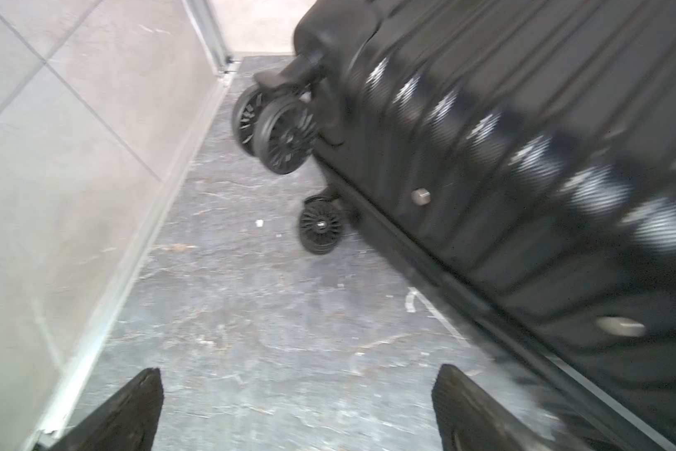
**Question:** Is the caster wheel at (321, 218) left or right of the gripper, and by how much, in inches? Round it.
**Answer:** right by 1 in

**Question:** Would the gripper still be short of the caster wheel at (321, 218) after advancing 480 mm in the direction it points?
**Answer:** nope

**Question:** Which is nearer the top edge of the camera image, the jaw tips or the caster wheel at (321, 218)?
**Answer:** the caster wheel at (321, 218)

